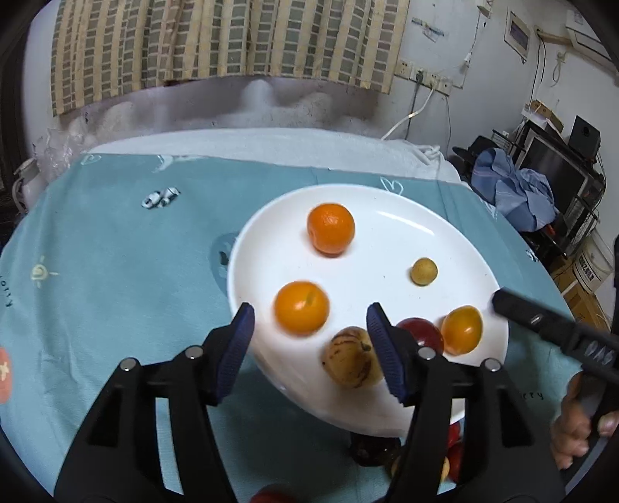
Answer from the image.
**Point to a yellow-orange fruit, then give the depth in cm. (Use "none" if it's out of view.)**
(461, 330), 14.8 cm

**The point at (438, 170) further away than the red fruit at (422, 332)? Yes or no? (Use "none" if it's out of view.)**
Yes.

**Do you have the striped tan fruit in sight? Yes or no?**
Yes.

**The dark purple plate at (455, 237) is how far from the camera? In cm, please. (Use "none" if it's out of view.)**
none

